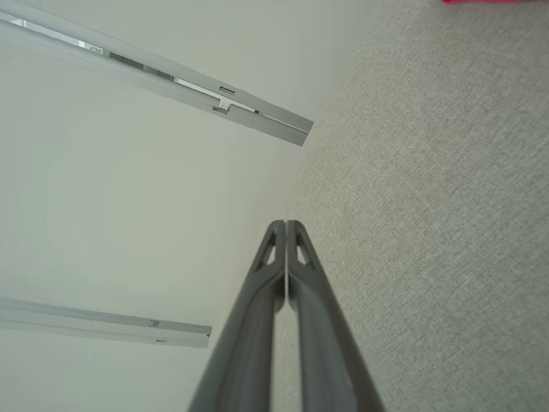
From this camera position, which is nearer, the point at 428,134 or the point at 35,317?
the point at 428,134

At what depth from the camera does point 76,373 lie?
38.63 inches

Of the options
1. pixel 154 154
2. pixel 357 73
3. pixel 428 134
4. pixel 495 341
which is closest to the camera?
pixel 495 341

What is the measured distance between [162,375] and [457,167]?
4.303 feet

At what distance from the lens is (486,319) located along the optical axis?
0.13m

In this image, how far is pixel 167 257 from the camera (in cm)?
97.7

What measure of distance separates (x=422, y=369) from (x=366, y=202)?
0.12 m

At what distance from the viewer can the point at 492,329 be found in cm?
13.1

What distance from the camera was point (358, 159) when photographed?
26.0 centimetres

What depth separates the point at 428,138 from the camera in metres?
0.19

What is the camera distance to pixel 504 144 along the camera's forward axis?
145 mm

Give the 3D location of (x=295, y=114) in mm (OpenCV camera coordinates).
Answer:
(54, -230, 709)

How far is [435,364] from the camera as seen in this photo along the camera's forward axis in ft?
0.49

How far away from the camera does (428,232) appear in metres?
0.17

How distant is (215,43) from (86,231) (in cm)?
69.5

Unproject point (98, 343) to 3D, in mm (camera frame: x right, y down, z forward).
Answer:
(-639, 499, 1009)

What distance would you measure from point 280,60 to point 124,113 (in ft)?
1.29

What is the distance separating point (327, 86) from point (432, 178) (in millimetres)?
559

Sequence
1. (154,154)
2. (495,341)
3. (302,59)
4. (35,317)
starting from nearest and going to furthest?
(495,341) → (302,59) → (154,154) → (35,317)

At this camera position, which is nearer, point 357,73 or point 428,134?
point 428,134

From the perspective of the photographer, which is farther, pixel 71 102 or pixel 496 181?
pixel 71 102

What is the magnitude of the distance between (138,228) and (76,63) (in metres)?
0.48

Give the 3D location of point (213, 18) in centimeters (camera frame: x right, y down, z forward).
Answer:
(-12.5, -38.6, 57.2)
